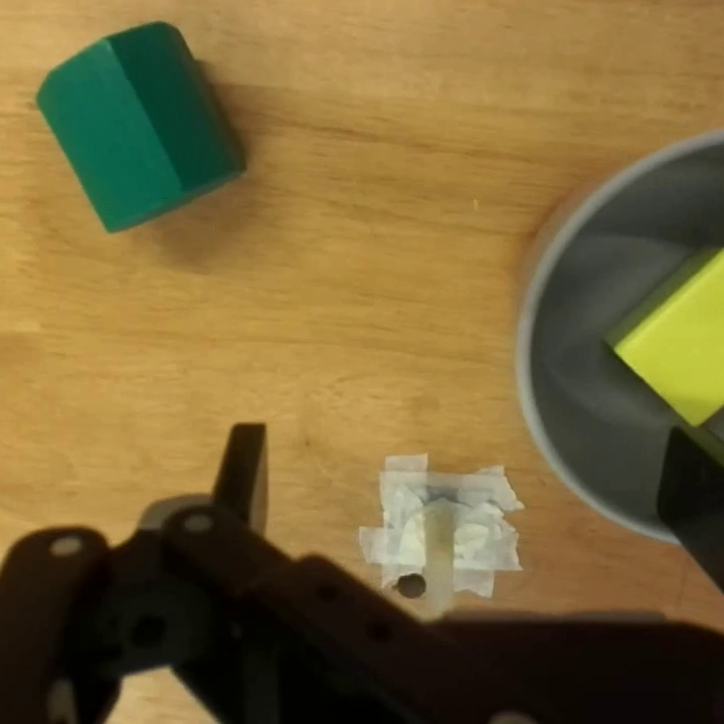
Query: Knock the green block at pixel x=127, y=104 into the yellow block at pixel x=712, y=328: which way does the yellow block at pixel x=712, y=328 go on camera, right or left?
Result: right
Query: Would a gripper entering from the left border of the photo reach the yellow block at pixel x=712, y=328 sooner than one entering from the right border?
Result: no
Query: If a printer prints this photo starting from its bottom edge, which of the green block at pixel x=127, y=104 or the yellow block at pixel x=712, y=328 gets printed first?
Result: the yellow block
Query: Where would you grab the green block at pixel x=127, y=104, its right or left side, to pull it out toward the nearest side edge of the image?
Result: left
